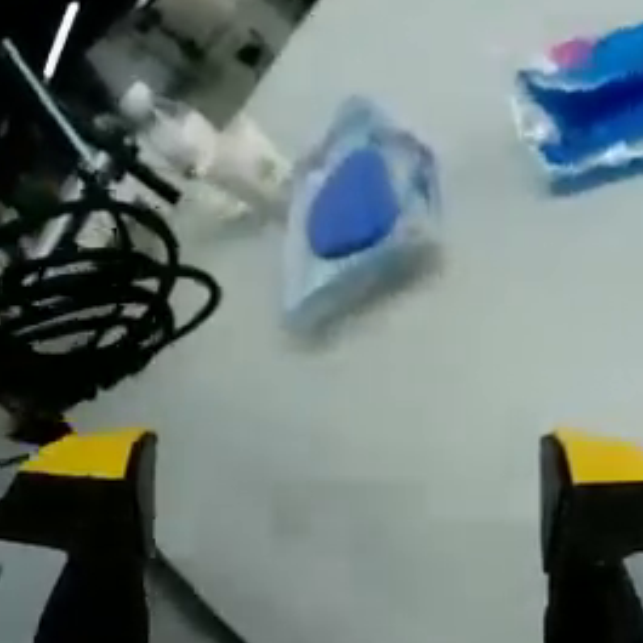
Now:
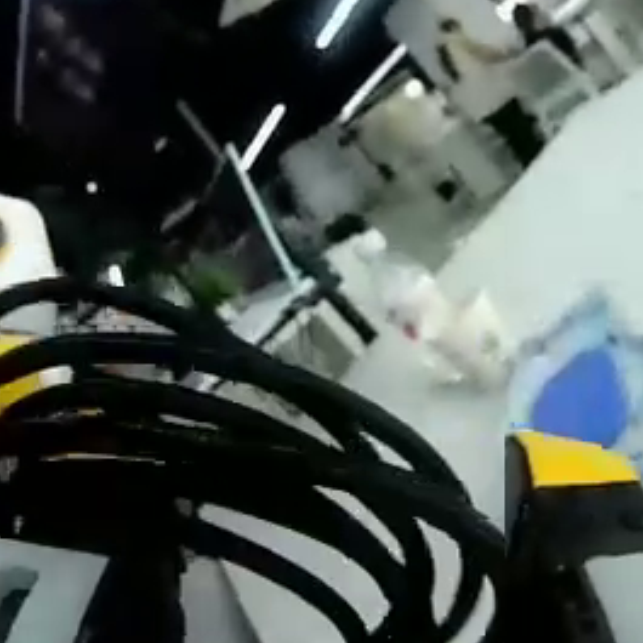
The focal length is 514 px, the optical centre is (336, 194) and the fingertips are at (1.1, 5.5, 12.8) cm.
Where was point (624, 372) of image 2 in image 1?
[389, 167]
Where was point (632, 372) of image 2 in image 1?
[395, 165]
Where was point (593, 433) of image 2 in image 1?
[363, 227]
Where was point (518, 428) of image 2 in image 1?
[297, 243]
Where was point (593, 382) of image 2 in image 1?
[359, 182]
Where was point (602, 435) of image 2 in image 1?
[372, 227]
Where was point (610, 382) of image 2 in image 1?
[376, 178]
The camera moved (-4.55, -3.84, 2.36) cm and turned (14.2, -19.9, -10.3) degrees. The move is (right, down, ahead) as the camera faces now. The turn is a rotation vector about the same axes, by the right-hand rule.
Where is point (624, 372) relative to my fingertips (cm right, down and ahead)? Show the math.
Same point in image 1: (389, 167)
Lens distortion: too large to triangulate
Estimated depth: about 30.3 cm
Right of the camera: about 20.1 cm
Down from the camera: about 12.4 cm
Offset = (right, down, depth) - fingertips = (20.1, 12.4, 30.3) - (1.1, 5.5, 12.8) = (19.0, 6.9, 17.5) cm
Between the fingers? no
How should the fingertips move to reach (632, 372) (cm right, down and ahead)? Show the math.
Same point in image 1: (395, 165)
Lens distortion: too large to triangulate
Estimated depth: about 29.7 cm
Right of the camera: about 20.3 cm
Down from the camera: about 12.3 cm
Offset = (right, down, depth) - fingertips = (20.3, 12.3, 29.7) - (1.1, 5.5, 12.8) = (19.2, 6.8, 16.9) cm
Between the fingers? no
